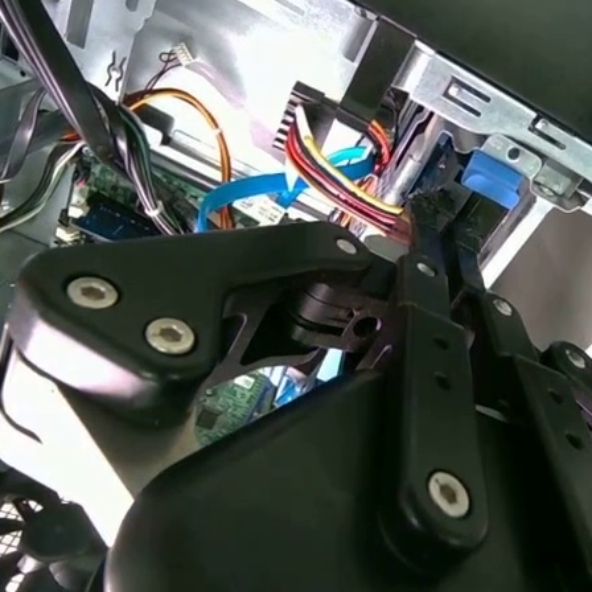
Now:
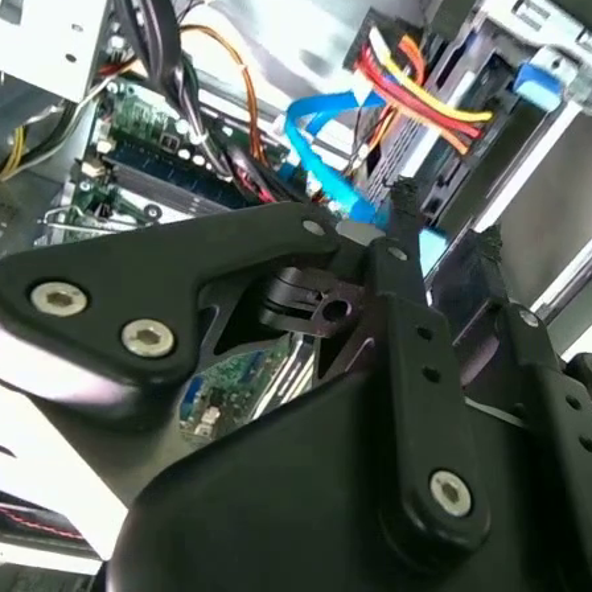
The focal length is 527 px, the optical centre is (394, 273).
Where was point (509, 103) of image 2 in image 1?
[461, 197]
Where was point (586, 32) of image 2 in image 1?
[540, 120]
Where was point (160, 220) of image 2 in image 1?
hidden
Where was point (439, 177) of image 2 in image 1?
hidden
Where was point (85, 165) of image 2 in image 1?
[59, 230]
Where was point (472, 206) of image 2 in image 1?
hidden
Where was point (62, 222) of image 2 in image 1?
hidden
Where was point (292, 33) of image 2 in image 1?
[275, 95]
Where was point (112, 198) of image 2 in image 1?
hidden
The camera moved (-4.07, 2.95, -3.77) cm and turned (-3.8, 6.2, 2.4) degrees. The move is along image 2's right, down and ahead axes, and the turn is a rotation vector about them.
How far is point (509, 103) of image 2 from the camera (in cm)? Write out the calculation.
Same point in image 1: (461, 197)
Lens distortion: small
Without the rotation = (461, 197) rotated by (3.8, -6.2, -2.4) degrees = (400, 160)
Disparity in x = 400 − 509 = -109 px
Pixels from centre = 400 − 394 = 6 px
Depth = (focal length × move right − pixels from centre × move ahead) / disparity = (527 × (-4.07) − 6 × (-3.77)) / (-109) = (-2144.89 − (-22.62)) / (-109) = -2122.27 / (-109) = 19.5 cm
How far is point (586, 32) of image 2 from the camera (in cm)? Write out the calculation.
Same point in image 1: (540, 120)
Lens distortion: small
Without the rotation = (540, 120) rotated by (3.8, -6.2, -2.4) degrees = (475, 81)
Disparity in x = 475 − 586 = -111 px
Pixels from centre = 475 − 394 = 81 px
Depth = (focal length × move right − pixels from centre × move ahead) / disparity = (527 × (-4.07) − 81 × (-3.77)) / (-111) = (-2144.89 − (-305.37)) / (-111) = -1839.52 / (-111) = 16.6 cm
